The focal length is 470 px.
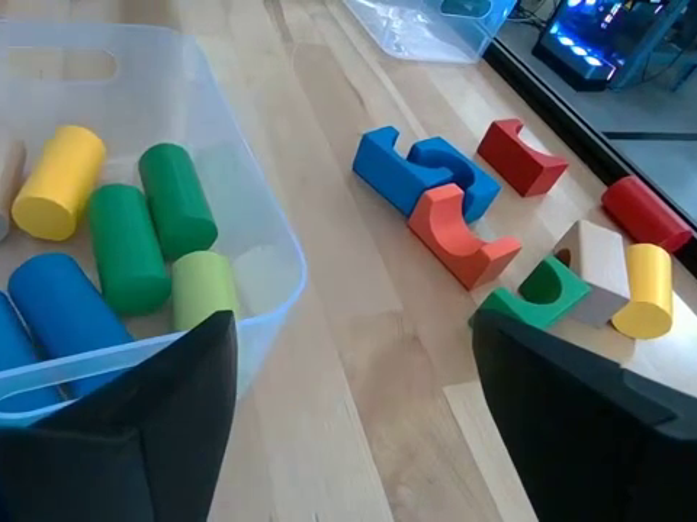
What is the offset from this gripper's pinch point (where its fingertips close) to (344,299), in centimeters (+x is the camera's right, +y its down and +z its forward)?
(-0.5, 0.3, 15.3)

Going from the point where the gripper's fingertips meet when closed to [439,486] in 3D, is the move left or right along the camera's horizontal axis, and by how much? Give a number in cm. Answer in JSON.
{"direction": "right", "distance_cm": 3.6}

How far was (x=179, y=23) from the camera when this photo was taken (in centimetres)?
43.1

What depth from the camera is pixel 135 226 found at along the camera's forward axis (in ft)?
0.71

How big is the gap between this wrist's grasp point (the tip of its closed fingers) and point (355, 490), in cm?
11.6

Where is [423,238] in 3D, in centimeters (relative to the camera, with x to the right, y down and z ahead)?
(4.7, -1.4, 30.8)

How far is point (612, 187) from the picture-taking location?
38.9 cm

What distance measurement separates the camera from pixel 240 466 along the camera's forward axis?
190 mm

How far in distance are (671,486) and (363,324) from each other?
0.20 meters

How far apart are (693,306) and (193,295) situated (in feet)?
1.09

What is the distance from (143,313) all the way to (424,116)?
309mm

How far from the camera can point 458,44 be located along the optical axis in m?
0.51

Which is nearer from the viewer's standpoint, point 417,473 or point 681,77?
point 417,473

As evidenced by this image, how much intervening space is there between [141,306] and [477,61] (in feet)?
1.53

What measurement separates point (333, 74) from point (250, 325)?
354 mm

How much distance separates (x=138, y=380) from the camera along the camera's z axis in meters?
0.07

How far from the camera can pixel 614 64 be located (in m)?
3.00

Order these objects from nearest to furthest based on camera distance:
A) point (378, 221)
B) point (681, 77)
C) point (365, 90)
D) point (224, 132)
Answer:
1. point (224, 132)
2. point (378, 221)
3. point (365, 90)
4. point (681, 77)

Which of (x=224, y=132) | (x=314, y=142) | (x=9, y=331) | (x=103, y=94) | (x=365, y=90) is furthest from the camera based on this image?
(x=365, y=90)

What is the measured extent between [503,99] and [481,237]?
227mm

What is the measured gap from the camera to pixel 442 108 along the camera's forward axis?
1.468ft

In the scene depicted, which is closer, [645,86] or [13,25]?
[13,25]

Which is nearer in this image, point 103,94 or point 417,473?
point 417,473

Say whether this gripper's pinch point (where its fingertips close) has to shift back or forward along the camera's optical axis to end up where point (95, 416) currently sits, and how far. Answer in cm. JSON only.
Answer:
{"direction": "back", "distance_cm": 4.9}

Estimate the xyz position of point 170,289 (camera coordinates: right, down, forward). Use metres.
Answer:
(-0.082, 0.013, 0.213)

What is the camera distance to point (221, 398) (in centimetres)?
9.0

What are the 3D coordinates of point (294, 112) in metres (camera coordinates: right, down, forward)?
(-0.044, -0.119, 0.378)
